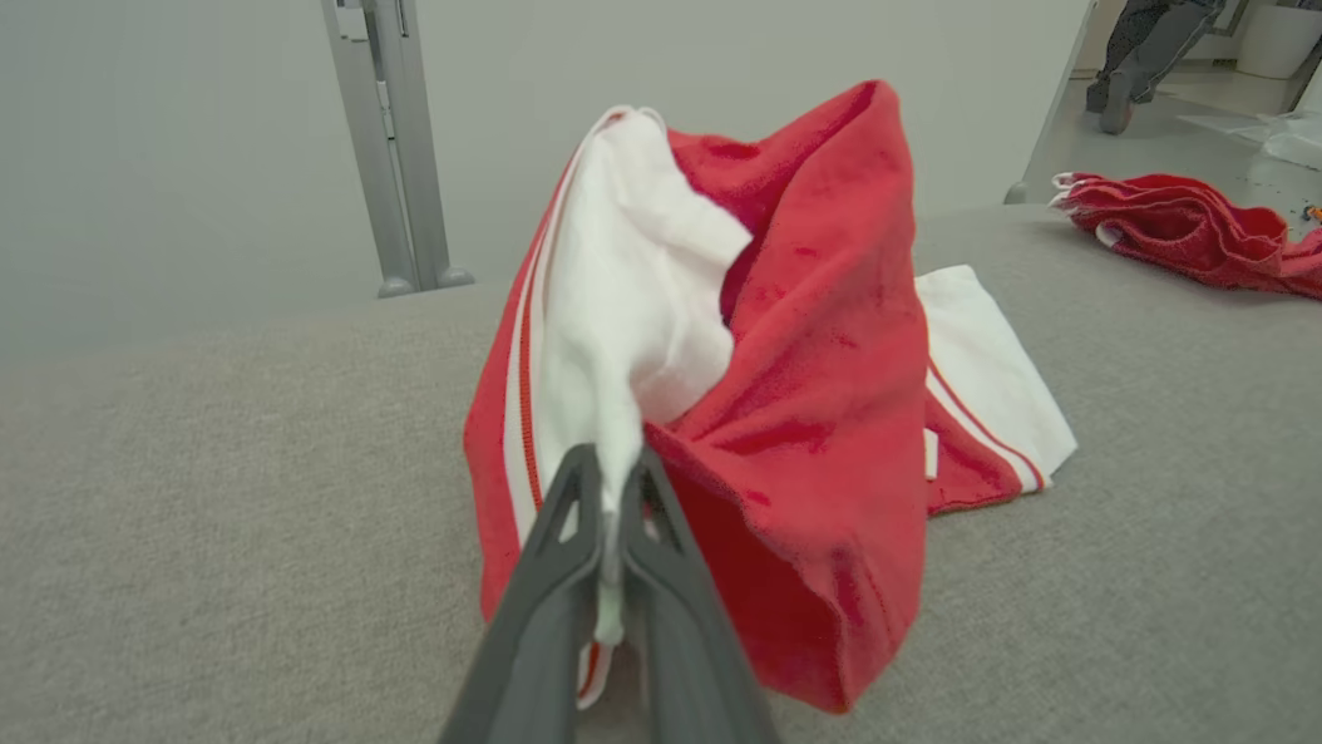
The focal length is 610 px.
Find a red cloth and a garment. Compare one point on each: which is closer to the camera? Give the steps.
Red cloth: pixel (1160, 217), depth ≈ 39.0 cm
Garment: pixel (793, 449), depth ≈ 12.7 cm
Depths: 12.7 < 39.0
Closer: garment
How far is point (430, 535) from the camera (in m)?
0.204
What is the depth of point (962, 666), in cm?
17.2
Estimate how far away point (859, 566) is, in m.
0.111
